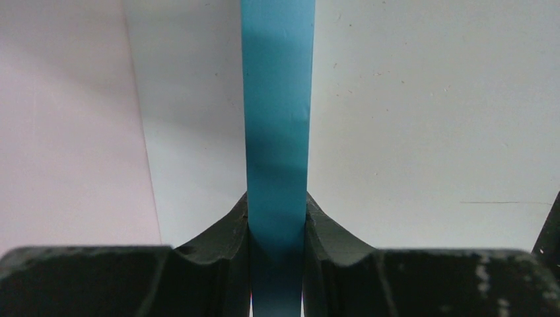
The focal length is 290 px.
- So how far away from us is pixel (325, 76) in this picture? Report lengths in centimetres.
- Around 35.7 cm.
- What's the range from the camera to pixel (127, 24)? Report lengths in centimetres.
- Around 55.8 cm.
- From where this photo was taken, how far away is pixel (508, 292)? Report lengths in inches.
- Around 1.2 in.
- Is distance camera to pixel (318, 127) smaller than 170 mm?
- No.
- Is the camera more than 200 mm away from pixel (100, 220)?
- Yes.
